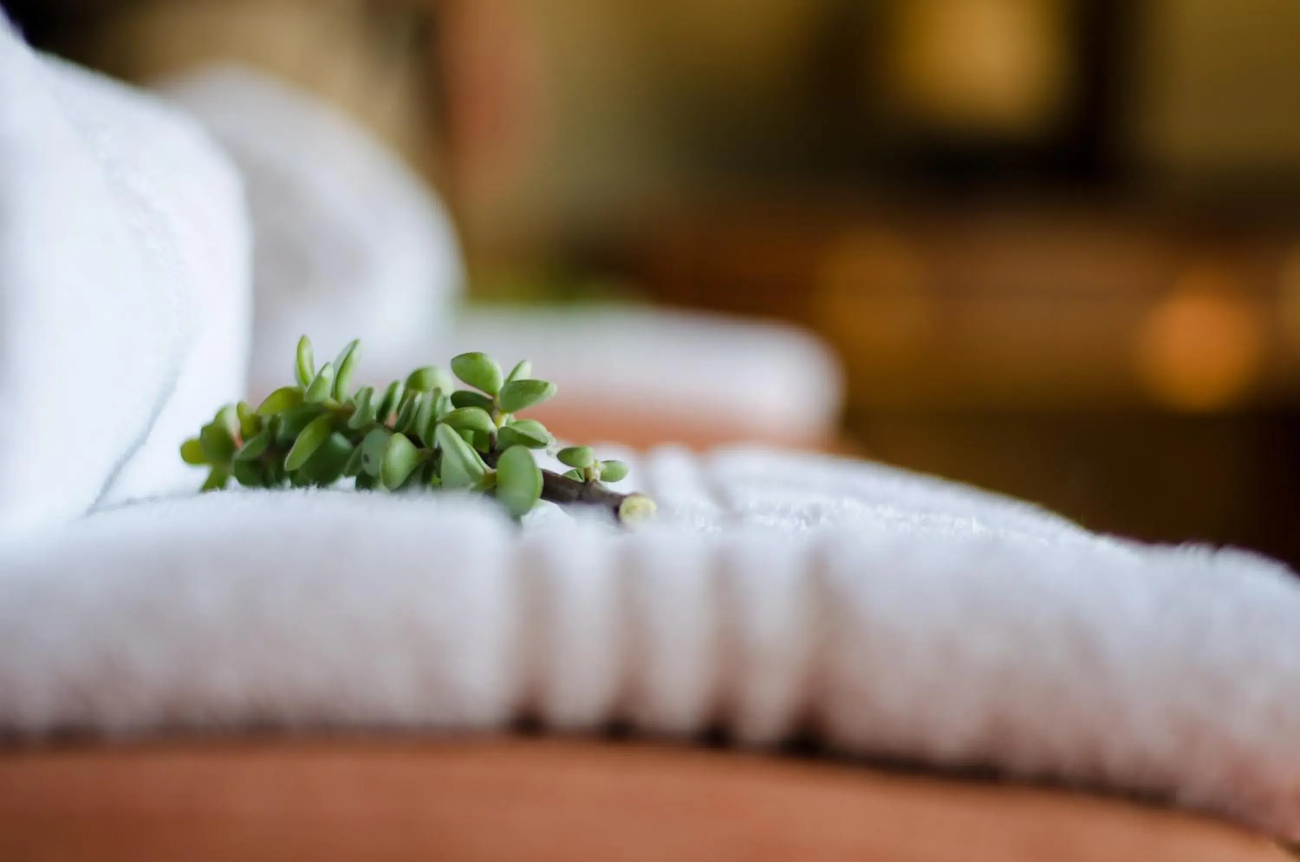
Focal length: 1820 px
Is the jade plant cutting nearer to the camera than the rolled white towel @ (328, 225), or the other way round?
jade plant cutting
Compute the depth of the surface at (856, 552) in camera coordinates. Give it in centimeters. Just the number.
34.5
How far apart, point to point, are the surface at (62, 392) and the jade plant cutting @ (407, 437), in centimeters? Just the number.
6.9
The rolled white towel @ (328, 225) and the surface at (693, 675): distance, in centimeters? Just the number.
39.4
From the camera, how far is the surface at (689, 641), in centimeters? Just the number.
34.1
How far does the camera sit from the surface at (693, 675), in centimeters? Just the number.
34.1
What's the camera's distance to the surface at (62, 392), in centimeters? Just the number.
36.3
